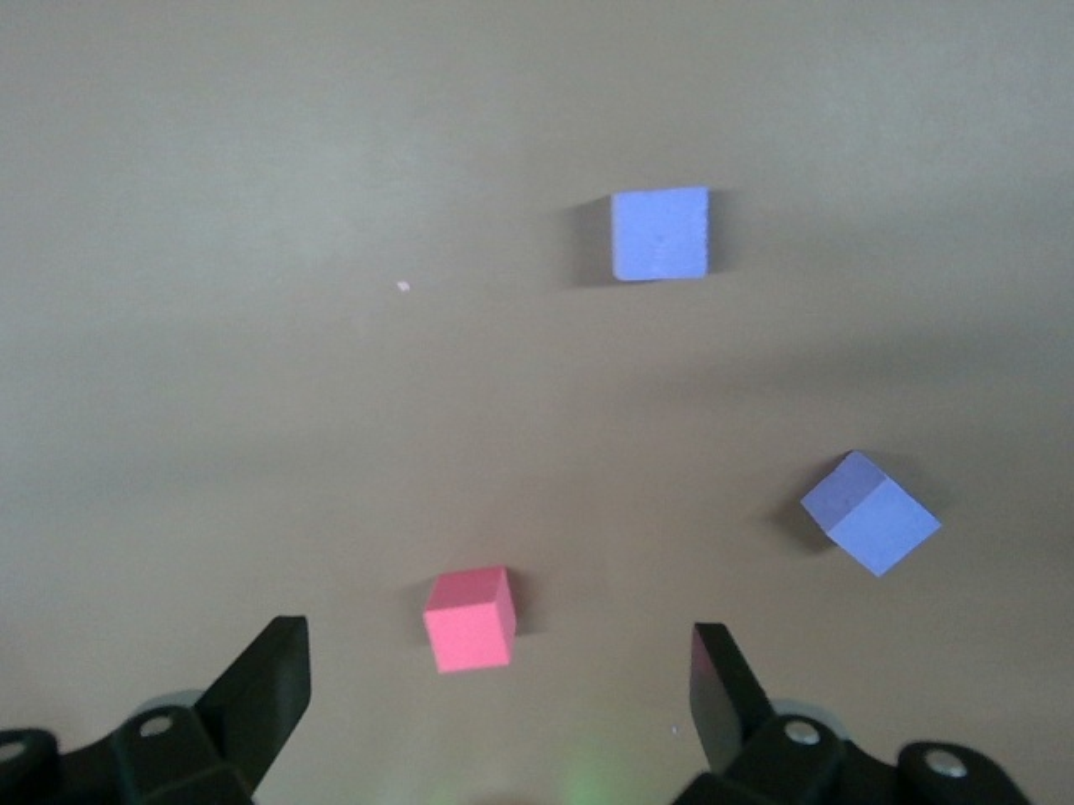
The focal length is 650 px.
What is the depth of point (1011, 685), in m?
0.587
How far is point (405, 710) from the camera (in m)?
0.623
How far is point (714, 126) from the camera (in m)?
0.465
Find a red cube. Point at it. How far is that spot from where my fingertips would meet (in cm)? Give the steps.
Where the fingertips would meet: at (501, 655), depth ~ 16.4 cm
Red cube: at (472, 618), depth ~ 51.9 cm
Ahead = object depth - fingertip depth = 51.9 - 16.4 = 35.5 cm
Right of the fingertips ~ -4.5 cm
Down from the fingertips ~ 10.4 cm
Distance = sqrt(ahead**2 + right**2 + down**2) = sqrt(35.5**2 + (-4.5)**2 + 10.4**2) = 37.3 cm
